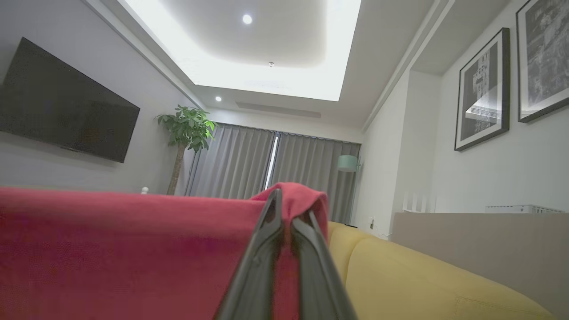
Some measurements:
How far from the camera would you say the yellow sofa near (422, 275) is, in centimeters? 63.9 cm.
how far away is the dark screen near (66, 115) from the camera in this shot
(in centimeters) 190.5 cm.
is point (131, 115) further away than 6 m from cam No.
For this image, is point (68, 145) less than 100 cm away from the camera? No.
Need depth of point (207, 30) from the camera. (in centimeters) 240.1 cm.
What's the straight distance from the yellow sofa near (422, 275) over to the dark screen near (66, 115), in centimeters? 283.2 cm.
